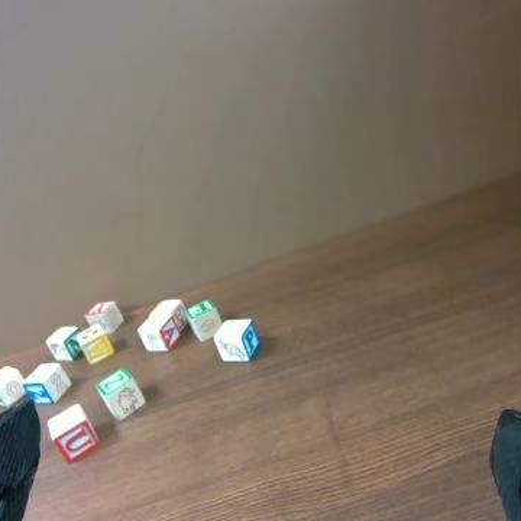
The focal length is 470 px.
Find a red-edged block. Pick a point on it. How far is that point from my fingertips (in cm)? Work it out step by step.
Where the fingertips would meet: pixel (265, 431), depth ≈ 9.5 cm
Red-edged block: pixel (73, 433), depth ≈ 39.6 cm
Ahead = object depth - fingertip depth = 39.6 - 9.5 = 30.1 cm
Right of the fingertips ≈ -16.3 cm
Down from the fingertips ≈ 11.3 cm
Distance = sqrt(ahead^2 + right^2 + down^2) = sqrt(30.1^2 + (-16.3)^2 + 11.3^2) = 36.0 cm
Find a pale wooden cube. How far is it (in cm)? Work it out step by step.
Position in the image: (117, 388)
Edges: (110, 376), (133, 411)
Apparent size = sqrt((133 - 110)^2 + (411 - 376)^2) = 42 px
Physical size ≈ 3.9 cm
Distance from the camera = focal length * physical size / apparent size = 470 * 3.9 / 42 = 43.6 cm
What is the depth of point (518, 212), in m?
0.562
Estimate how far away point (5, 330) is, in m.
0.629
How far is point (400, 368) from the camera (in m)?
0.382
